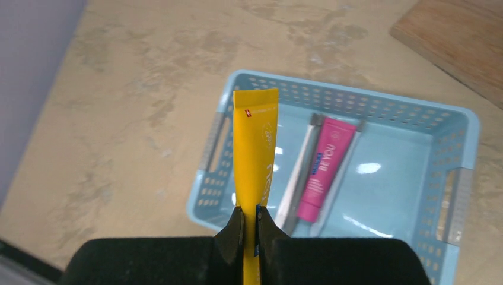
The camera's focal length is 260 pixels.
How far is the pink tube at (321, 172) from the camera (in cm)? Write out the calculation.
Actual size ≈ 14.8 cm
Edge pixels: (305, 219), (341, 121)
Apparent size = √((341 - 305)² + (219 - 121)²) = 104 px
Depth = focal length · actual size / apparent size = 260 · 14.8 / 104 = 37.0 cm
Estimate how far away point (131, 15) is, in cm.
53.6
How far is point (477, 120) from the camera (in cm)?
27.0
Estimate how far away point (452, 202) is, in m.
0.264
